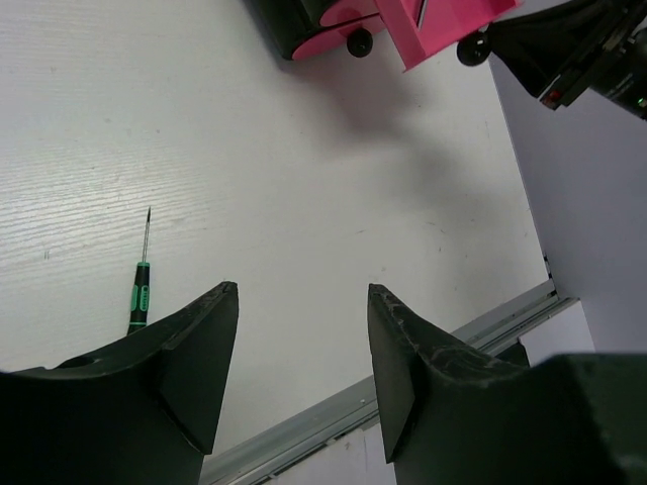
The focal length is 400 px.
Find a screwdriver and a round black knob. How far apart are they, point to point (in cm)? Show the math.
Screwdriver: at (140, 297), depth ≈ 32.2 cm
Round black knob: at (360, 40), depth ≈ 41.9 cm
Gap in the image plane ≈ 32.2 cm
Depth gap = 41.9 - 32.2 = 9.7 cm
Distance = sqrt(gap in the image plane^2 + depth gap^2) = sqrt(32.2^2 + 9.7^2) = 33.6 cm
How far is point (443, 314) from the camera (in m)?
0.505
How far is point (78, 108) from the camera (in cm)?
32.5
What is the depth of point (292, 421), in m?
0.384
